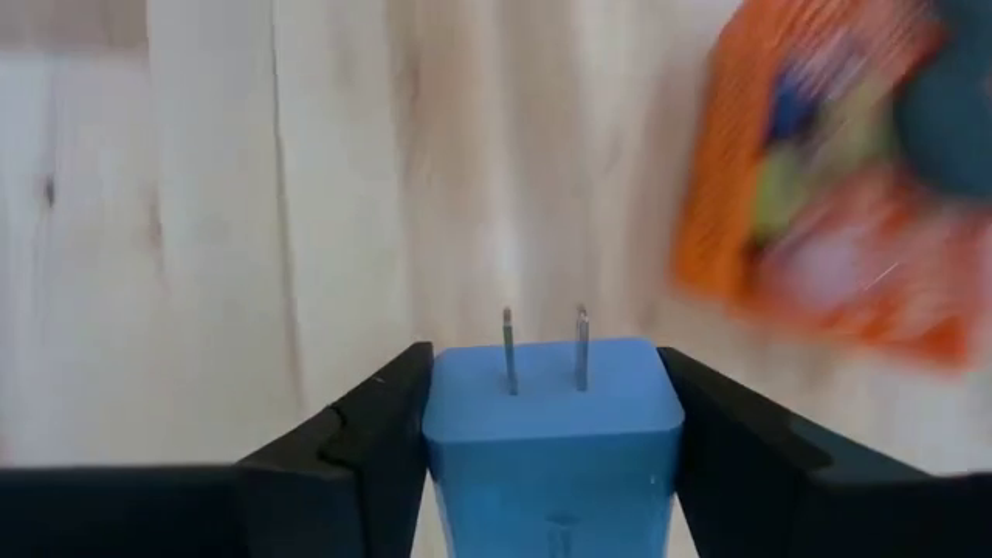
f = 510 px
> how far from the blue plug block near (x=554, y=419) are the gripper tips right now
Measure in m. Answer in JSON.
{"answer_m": 0.026}
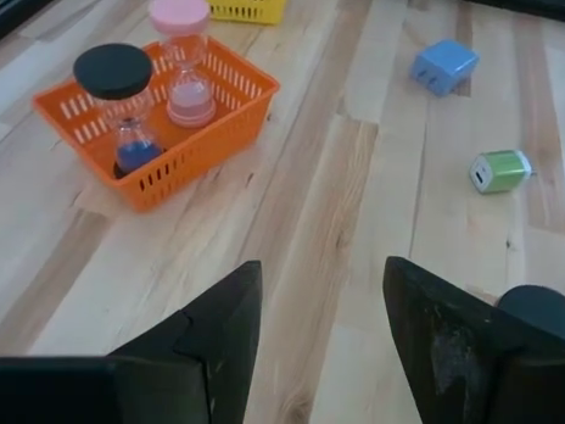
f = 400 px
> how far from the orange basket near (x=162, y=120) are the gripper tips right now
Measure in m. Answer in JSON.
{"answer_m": 0.293}
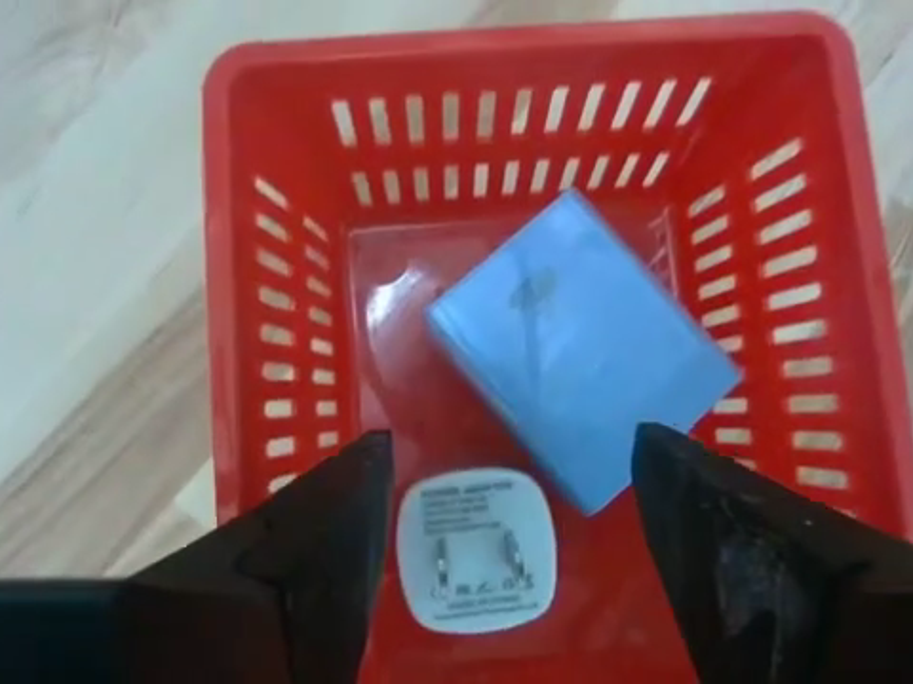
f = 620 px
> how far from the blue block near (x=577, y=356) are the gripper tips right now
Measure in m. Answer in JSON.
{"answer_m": 0.025}
